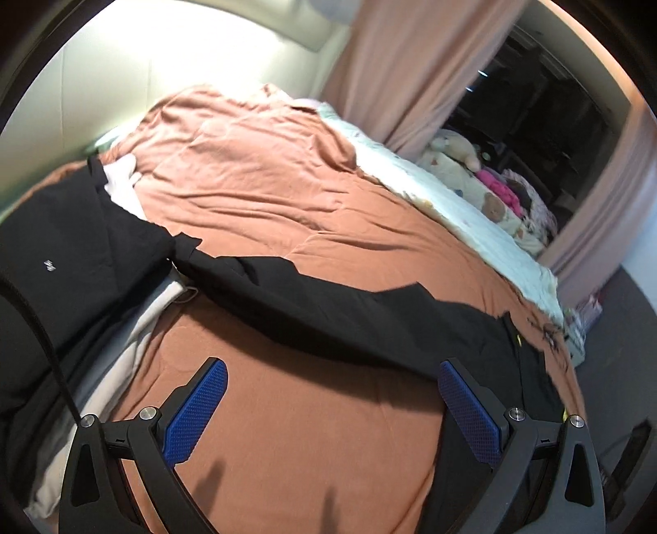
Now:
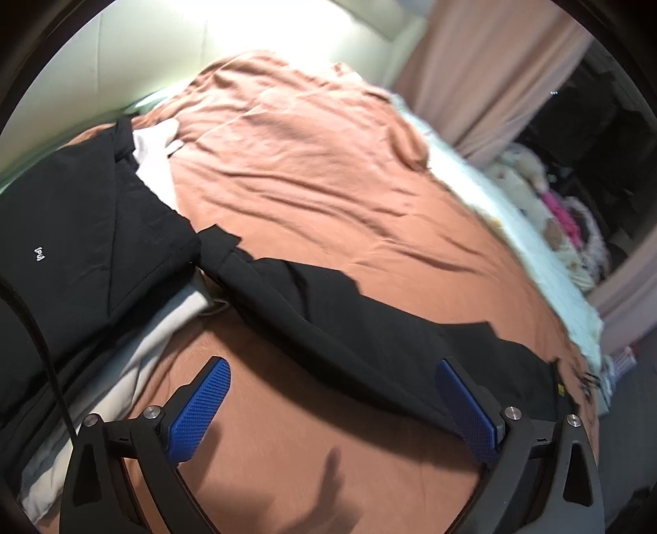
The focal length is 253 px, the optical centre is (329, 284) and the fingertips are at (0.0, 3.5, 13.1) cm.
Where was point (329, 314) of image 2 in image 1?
[277, 292]
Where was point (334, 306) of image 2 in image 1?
[281, 286]
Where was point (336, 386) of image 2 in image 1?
[289, 342]
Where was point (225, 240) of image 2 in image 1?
[190, 243]
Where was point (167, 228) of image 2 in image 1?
[151, 234]
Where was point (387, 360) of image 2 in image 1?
[330, 321]
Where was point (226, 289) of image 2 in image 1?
[198, 278]
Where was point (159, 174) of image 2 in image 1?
[130, 202]
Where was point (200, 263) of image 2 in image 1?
[175, 258]
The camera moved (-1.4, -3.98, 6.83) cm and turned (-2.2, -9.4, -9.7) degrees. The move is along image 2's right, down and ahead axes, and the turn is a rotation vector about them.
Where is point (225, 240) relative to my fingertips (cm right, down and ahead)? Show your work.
Match in image 1: (190, 243)
Lens distortion: too large to triangulate
Estimated depth ≈ 18.0 cm
Right of the camera ≈ -7.9 cm
Down from the camera ≈ -3.4 cm
Offset = (right, down, depth) − fingertips = (-7.9, -3.4, 18.0) − (0.0, 3.5, 13.1) = (-7.9, -6.9, 4.9) cm
Would the fingertips close on that exact spot? no
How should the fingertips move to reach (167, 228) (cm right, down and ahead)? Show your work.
Match in image 1: (151, 234)
Lens distortion: too large to triangulate
Estimated depth ≈ 13.8 cm
Right of the camera ≈ -10.5 cm
Down from the camera ≈ -3.7 cm
Offset = (right, down, depth) − fingertips = (-10.5, -3.7, 13.8) − (0.0, 3.5, 13.1) = (-10.5, -7.2, 0.7) cm
Would the fingertips close on that exact spot? no
